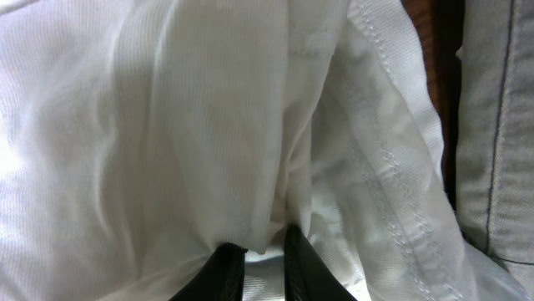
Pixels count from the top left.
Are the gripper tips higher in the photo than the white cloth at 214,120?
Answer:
No
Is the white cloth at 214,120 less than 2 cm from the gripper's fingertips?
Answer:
No
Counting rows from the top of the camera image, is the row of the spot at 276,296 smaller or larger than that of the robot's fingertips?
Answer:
Larger
